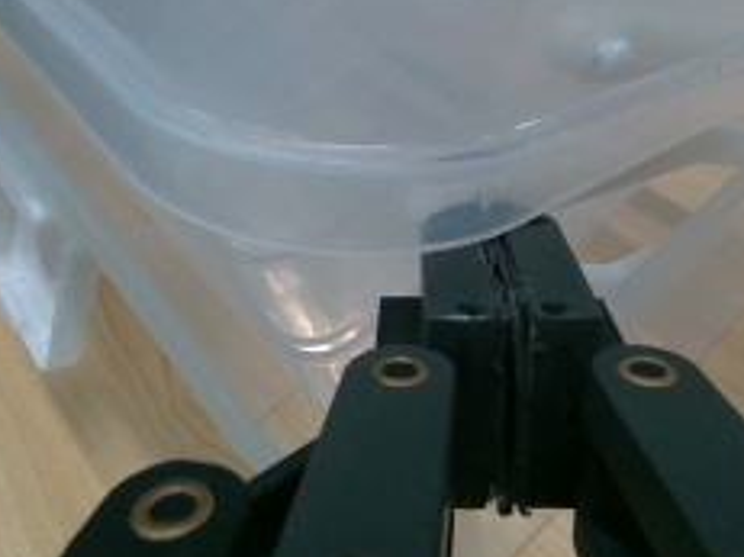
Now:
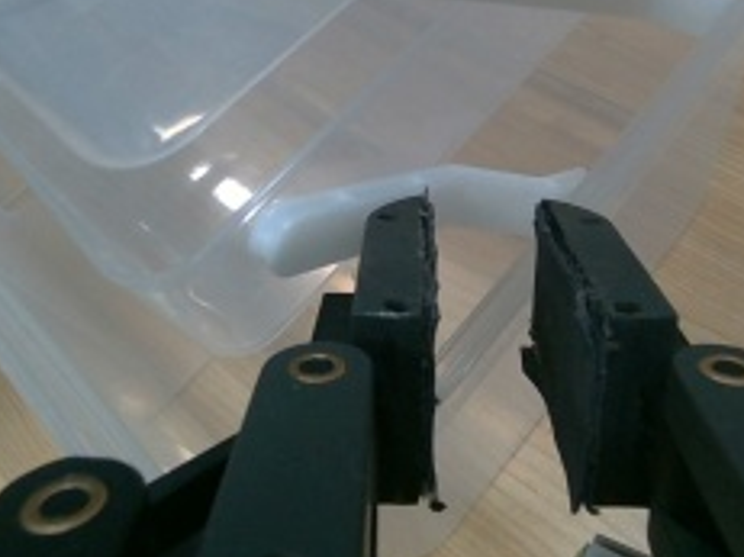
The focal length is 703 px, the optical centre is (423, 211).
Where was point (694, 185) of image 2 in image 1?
out of view
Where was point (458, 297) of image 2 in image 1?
hidden
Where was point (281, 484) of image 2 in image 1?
on the gripper
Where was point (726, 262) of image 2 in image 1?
out of view
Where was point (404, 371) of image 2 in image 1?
on the gripper
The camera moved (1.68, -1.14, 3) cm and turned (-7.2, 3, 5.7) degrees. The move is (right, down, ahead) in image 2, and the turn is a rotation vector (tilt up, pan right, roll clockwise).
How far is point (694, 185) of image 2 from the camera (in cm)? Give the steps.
In image 1: out of view, so can't triangulate
Depth ≈ 21.5 cm
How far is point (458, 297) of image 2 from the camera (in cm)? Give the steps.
In image 1: hidden, so can't triangulate
Depth ≈ 22.4 cm
